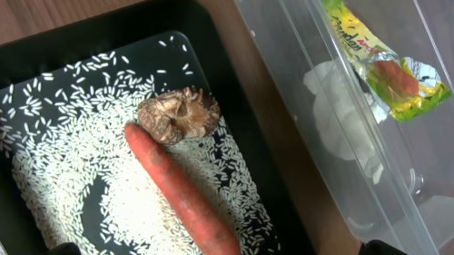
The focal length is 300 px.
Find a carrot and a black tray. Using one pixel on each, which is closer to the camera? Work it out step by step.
Carrot: pixel (214, 238), depth ≈ 22.4 cm
Black tray: pixel (8, 63), depth ≈ 19.5 cm
Compare the depths: 19.5 < 22.4
Closer to the camera: black tray
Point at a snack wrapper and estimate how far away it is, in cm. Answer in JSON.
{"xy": [404, 81], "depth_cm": 22.9}
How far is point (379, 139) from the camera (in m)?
0.19
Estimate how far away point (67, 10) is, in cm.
22.8
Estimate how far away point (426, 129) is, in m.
0.29
